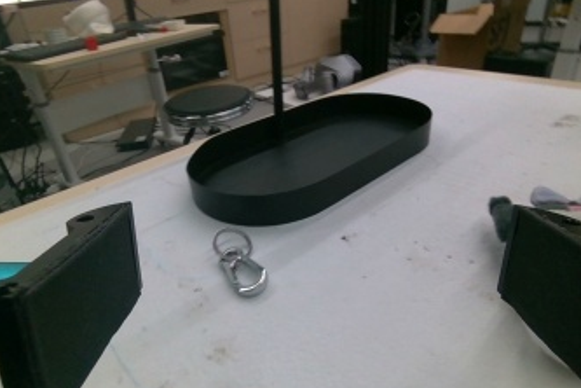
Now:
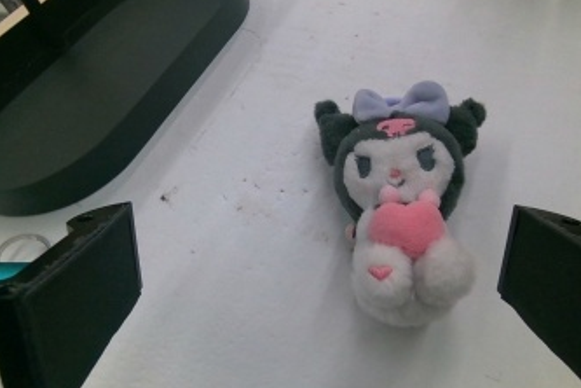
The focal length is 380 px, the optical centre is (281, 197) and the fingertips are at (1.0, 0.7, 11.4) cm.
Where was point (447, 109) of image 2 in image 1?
out of view
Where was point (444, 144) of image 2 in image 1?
out of view
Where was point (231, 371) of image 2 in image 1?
[388, 369]
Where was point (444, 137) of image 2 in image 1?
out of view
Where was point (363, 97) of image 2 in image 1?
[541, 189]
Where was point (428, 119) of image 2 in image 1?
out of view
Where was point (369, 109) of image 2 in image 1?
[547, 195]
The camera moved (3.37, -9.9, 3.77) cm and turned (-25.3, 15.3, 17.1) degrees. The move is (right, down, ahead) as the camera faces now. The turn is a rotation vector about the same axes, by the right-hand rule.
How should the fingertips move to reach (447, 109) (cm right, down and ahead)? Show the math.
In image 1: out of view, so can't triangulate
Depth ≈ 19.2 cm
Right of the camera = (x − centre x) × depth / focal length = (447 − 281) × 19.2 / 380 = 8.4 cm
Down from the camera = (y − centre y) × depth / focal length = (109 − 197) × 19.2 / 380 = -4.4 cm
Offset = (right, down, depth) − fingertips = (8.4, -4.4, 19.2) − (1.0, 0.7, 11.4) = (7.4, -5.1, 7.8) cm
Between the fingers? no
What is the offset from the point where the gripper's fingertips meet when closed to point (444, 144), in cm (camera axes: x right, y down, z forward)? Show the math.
In image 1: out of view, so can't triangulate
Depth ≈ 17.1 cm
Right of the camera = (x − centre x) × depth / focal length = (444 − 281) × 17.1 / 380 = 7.3 cm
Down from the camera = (y − centre y) × depth / focal length = (144 − 197) × 17.1 / 380 = -2.4 cm
Offset = (right, down, depth) − fingertips = (7.3, -2.4, 17.1) − (1.0, 0.7, 11.4) = (6.3, -3.1, 5.7) cm
Between the fingers? no
